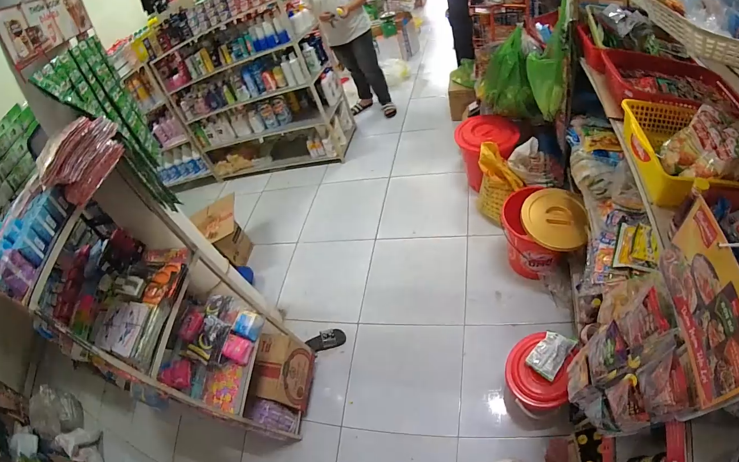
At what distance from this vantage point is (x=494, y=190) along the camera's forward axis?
160.9cm

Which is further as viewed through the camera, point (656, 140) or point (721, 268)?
point (656, 140)

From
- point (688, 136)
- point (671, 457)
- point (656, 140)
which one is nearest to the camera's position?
point (671, 457)

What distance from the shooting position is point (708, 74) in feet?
2.27

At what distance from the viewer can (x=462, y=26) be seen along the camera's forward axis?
2.05m

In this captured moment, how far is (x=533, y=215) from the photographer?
130.6 centimetres

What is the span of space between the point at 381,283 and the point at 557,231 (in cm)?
87.8

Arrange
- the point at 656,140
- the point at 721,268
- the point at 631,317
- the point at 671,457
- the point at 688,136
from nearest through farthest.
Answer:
the point at 721,268
the point at 671,457
the point at 631,317
the point at 688,136
the point at 656,140

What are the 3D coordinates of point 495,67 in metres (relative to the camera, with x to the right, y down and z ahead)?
(0.586, -0.820, 1.525)

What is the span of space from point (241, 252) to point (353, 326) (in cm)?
85.6

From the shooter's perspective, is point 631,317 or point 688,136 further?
point 688,136

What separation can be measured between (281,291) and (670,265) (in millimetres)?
1769

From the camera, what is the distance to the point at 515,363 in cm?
104.3

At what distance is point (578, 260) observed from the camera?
1.30m

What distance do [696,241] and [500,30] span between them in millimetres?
1635

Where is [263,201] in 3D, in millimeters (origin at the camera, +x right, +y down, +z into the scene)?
(-749, -211, 2392)

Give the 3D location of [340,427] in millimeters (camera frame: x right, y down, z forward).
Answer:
(-154, 836, 1352)

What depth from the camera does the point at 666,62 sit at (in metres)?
0.72

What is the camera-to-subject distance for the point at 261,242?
2.14 metres

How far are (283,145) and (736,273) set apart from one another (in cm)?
281.9

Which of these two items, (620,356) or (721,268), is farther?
(620,356)

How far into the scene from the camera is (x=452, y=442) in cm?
118.6

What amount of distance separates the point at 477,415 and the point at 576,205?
99.6 centimetres
